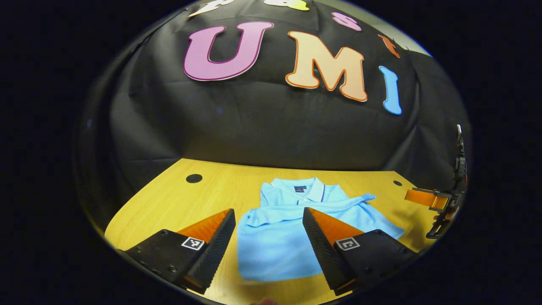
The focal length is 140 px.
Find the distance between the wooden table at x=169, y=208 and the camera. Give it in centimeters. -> 22.8 centimetres
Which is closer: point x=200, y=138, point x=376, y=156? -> point x=200, y=138
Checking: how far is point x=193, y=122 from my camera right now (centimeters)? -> 39.2 centimetres
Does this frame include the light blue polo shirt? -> yep
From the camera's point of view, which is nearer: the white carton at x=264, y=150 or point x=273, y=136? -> white carton not found
